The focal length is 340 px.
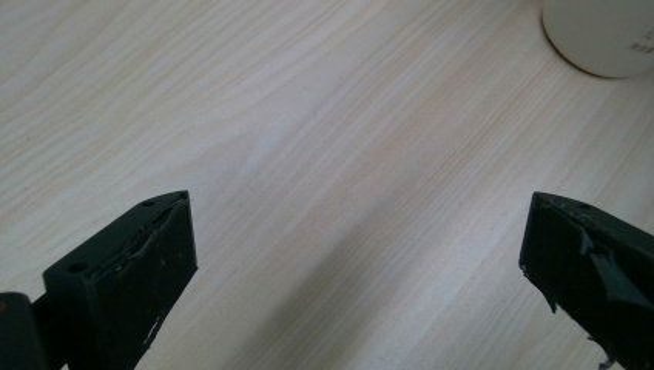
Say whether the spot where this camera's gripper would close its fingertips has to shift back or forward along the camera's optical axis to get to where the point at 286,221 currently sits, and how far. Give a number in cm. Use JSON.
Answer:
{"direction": "forward", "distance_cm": 5.7}

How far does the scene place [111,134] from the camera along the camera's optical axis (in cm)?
17.6

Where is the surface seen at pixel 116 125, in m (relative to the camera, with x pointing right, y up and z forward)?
(-0.112, 0.032, 0.178)

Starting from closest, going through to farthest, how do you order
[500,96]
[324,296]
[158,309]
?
[158,309] < [324,296] < [500,96]

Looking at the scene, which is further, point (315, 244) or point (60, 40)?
point (60, 40)

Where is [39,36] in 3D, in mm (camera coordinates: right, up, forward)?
(-165, 85, 191)

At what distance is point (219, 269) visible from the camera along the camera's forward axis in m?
0.160

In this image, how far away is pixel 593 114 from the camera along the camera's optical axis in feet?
0.672

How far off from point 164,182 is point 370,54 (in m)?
0.140

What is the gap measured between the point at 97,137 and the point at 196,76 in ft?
0.203

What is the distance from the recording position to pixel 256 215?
16.9 cm

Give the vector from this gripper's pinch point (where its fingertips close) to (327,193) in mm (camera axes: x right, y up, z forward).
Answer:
(-9, 2, 63)

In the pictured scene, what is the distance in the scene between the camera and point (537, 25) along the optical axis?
0.225 meters

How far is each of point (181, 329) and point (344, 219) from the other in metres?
0.092

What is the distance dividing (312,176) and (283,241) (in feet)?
0.122

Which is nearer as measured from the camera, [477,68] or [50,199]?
[50,199]

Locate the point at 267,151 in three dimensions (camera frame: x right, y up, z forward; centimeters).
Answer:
(-3.1, 1.8, 18.0)

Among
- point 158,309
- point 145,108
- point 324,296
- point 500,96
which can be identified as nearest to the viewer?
point 158,309

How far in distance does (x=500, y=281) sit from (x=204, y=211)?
154 millimetres

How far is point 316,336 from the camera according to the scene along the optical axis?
15.4cm

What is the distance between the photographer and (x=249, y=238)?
16.5cm

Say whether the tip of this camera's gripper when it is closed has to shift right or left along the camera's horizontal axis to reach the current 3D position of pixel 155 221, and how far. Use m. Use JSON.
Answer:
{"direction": "left", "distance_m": 0.049}

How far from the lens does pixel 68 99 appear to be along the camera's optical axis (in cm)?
18.0

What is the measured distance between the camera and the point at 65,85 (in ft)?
0.600

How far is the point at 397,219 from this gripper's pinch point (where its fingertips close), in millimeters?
68

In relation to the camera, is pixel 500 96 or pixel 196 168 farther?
pixel 500 96

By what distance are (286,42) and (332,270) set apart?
0.138 m
